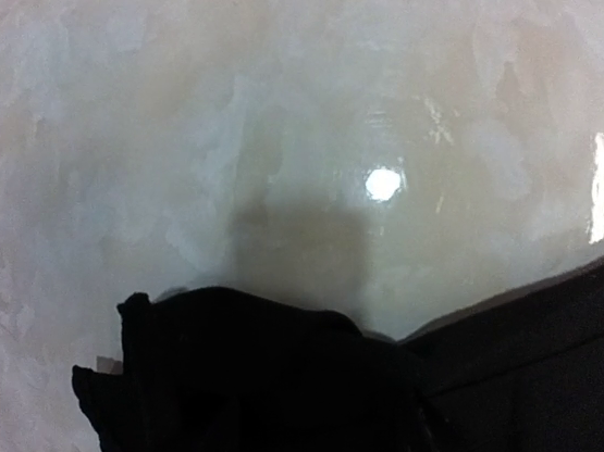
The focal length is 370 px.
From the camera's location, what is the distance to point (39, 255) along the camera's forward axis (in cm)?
10.9

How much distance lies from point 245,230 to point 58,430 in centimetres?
11.5

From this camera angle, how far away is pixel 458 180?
95mm

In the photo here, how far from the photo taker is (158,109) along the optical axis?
0.104m

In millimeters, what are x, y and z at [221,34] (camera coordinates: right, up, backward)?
(-25, 59, -102)

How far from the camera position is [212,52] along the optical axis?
10.2 centimetres

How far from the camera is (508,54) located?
0.305ft

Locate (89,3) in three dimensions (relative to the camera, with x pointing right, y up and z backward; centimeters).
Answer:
(-8.2, 8.4, -10.8)

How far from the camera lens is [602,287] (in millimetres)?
87

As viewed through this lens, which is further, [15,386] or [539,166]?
[15,386]

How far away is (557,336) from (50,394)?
0.177m

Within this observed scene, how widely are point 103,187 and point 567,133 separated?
0.479 feet

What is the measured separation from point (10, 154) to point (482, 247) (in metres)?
0.167

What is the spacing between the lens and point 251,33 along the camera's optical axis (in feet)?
0.331

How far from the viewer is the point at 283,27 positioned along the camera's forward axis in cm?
10.0

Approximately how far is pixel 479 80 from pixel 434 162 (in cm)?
2.9

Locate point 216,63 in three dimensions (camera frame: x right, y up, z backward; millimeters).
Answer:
(-26, 49, -102)

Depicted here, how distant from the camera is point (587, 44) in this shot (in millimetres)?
89

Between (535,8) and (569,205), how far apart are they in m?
0.067

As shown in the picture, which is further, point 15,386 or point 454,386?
point 15,386
